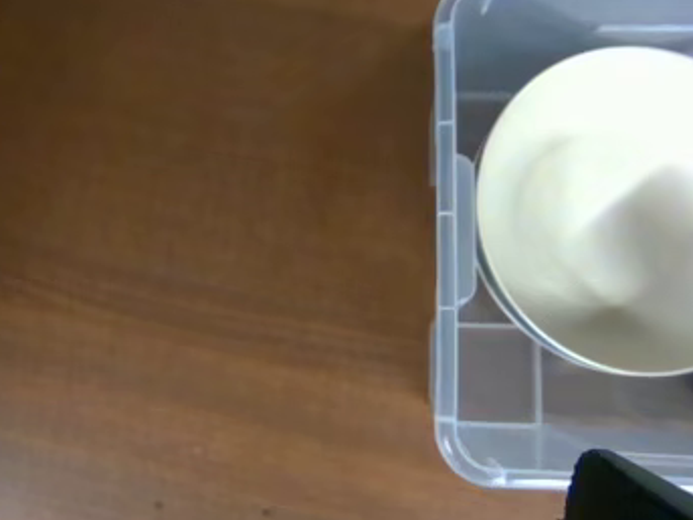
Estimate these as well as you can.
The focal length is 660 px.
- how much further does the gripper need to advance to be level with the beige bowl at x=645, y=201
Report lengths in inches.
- ~13.7 inches
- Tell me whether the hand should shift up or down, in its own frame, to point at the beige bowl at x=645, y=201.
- down
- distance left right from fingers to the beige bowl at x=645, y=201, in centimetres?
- right: 26.1 centimetres
